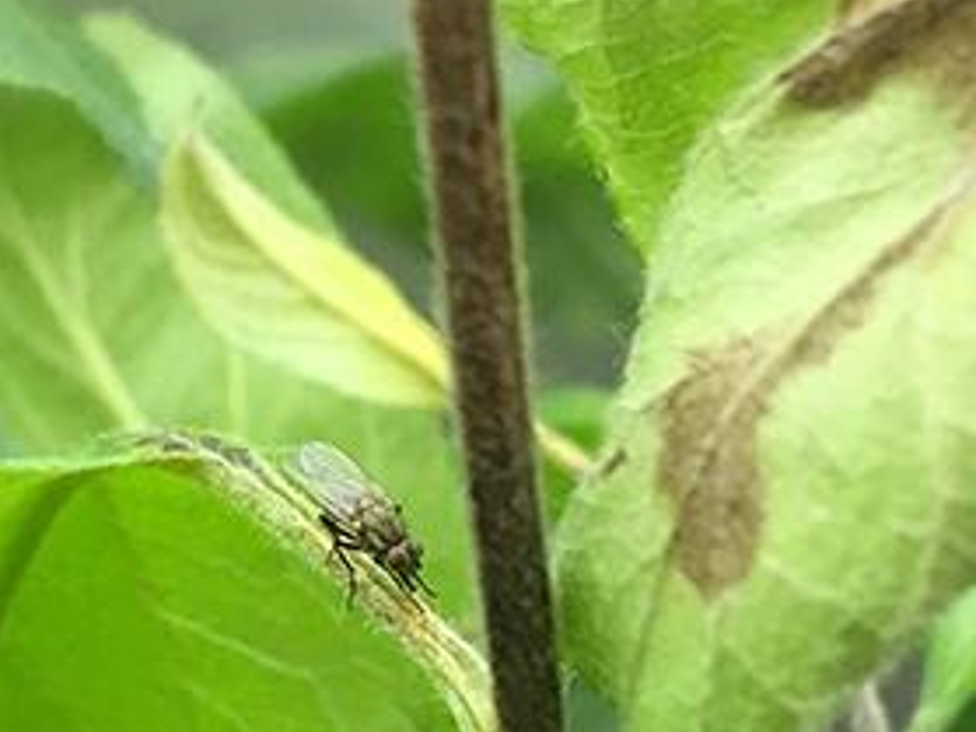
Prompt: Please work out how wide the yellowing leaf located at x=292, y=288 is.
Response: 0.4 cm

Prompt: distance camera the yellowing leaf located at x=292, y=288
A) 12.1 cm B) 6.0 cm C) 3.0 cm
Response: A

